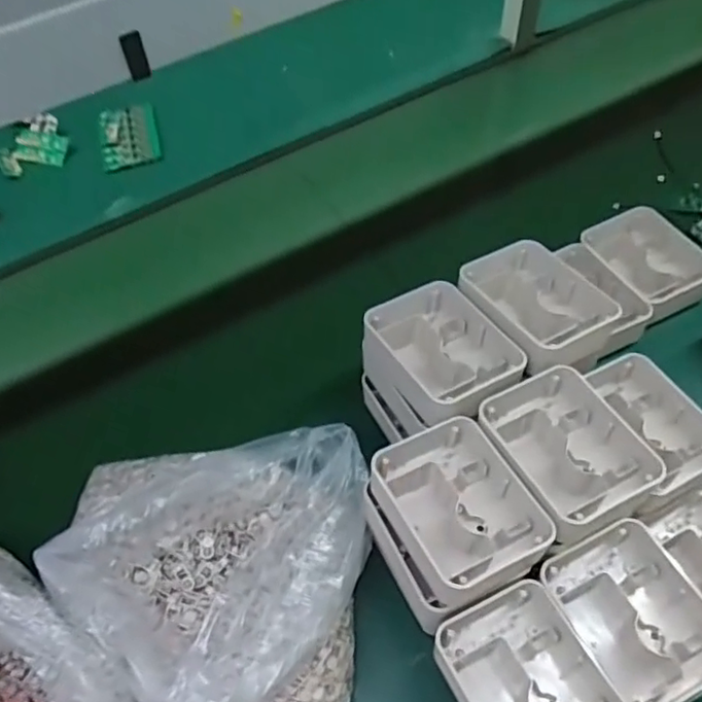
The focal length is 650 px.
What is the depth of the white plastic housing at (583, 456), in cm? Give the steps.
Edge pixels: (527, 378), (620, 518)
True size ≈ 14.1 cm
Size in the image = √((620 − 527)² + (518 − 378)²) = 168 px
Depth = focal length × true size / size in the image = 650 × 14.1 / 168 = 54.6 cm
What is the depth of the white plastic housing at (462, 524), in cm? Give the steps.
Edge pixels: (415, 434), (507, 584)
True size ≈ 14.2 cm
Size in the image = √((507 − 415)² + (584 − 434)²) = 176 px
Depth = focal length × true size / size in the image = 650 × 14.2 / 176 = 52.4 cm
